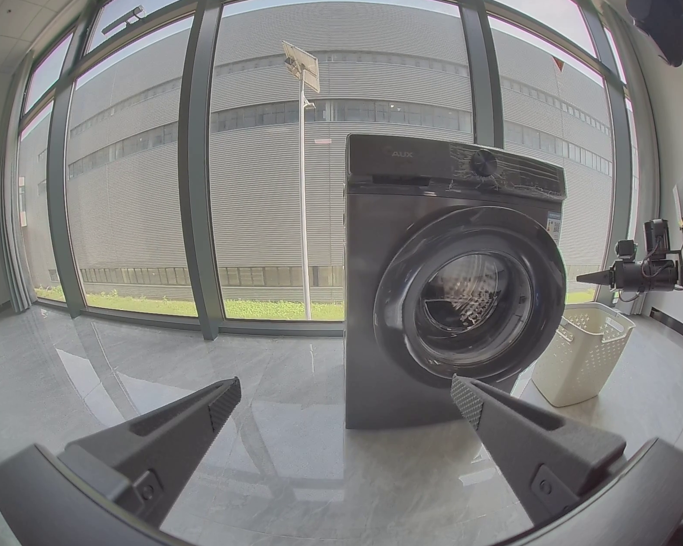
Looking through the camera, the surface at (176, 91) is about 820 millimetres away.
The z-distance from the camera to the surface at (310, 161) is 994 millimetres.
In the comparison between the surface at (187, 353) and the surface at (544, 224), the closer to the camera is the surface at (544, 224).
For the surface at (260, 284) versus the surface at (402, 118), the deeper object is the surface at (260, 284).
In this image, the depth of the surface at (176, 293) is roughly 1191 millimetres.
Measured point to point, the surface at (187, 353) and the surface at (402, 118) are 1594 millimetres apart.
